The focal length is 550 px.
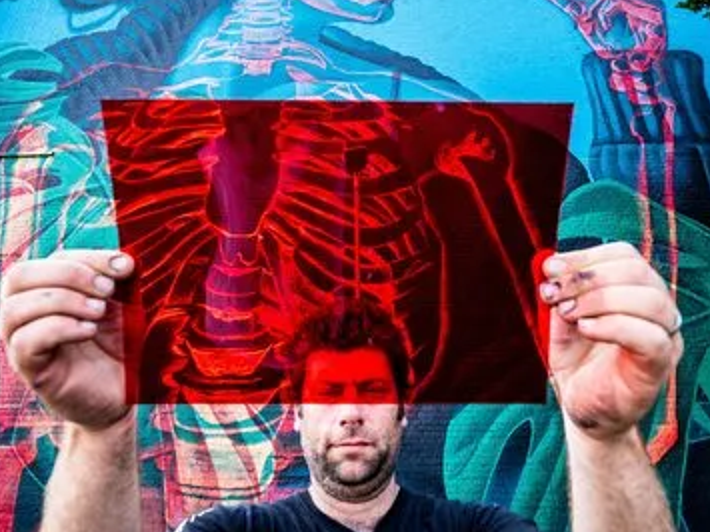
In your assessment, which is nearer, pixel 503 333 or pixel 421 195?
pixel 503 333

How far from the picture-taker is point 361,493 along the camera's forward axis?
1.94 meters

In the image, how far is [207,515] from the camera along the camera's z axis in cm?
194

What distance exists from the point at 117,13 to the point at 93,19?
0.40 metres

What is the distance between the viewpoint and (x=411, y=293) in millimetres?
1754

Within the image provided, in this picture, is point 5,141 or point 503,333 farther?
point 5,141

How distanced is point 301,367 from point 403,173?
2.81 feet

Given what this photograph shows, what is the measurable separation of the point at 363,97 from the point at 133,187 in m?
7.09

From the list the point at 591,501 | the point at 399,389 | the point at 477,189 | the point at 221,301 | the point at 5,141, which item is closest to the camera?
the point at 591,501

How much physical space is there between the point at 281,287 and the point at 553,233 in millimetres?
1361

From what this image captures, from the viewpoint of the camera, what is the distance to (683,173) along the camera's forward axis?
24.3ft

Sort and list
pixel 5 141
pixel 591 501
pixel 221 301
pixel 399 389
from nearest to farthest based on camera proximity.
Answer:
pixel 591 501 → pixel 399 389 → pixel 221 301 → pixel 5 141

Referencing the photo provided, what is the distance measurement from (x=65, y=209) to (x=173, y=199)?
697cm

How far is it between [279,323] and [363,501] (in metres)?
0.80

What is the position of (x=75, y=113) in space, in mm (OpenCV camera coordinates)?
(-4214, -2314, 7926)

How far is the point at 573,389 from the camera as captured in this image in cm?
128

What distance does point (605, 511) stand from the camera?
1.35 meters

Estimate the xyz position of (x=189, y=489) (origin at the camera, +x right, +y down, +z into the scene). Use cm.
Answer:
(-191, 252, 642)

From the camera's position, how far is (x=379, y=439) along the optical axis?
1.94 m

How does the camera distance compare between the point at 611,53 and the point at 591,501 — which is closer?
the point at 591,501

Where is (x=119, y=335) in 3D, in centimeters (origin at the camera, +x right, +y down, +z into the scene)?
(-55, 16, 126)

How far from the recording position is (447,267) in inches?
67.9

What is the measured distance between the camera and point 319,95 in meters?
8.04
